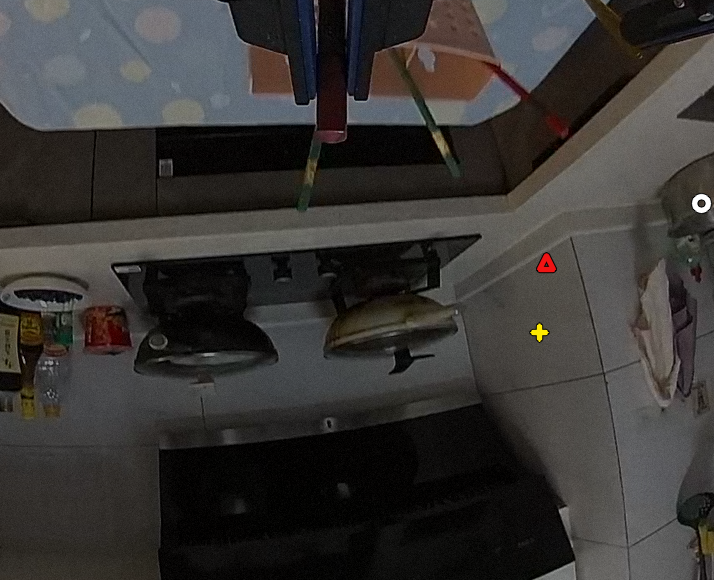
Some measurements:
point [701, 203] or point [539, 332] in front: Point [701, 203]
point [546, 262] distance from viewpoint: 111.5 cm
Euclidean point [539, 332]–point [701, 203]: 48.3 cm
